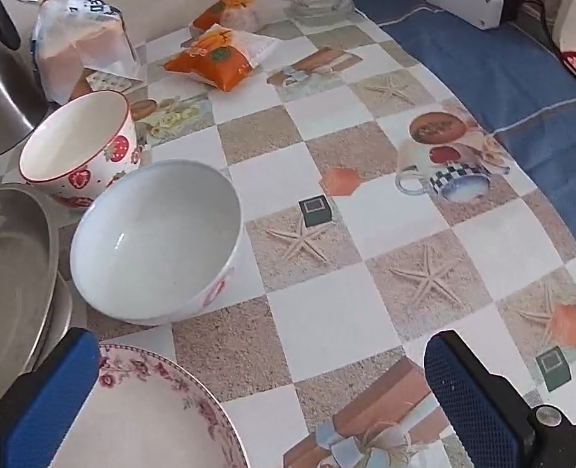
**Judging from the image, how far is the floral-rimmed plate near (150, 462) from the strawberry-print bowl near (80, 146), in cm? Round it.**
30 centimetres.

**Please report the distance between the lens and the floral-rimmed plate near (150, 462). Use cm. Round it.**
19 centimetres.

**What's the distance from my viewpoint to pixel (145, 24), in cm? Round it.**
49 centimetres.

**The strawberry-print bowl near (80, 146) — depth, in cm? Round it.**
34 centimetres.

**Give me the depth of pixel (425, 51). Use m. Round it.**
0.37 metres.

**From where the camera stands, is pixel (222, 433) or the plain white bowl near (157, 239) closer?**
Pixel (222, 433).

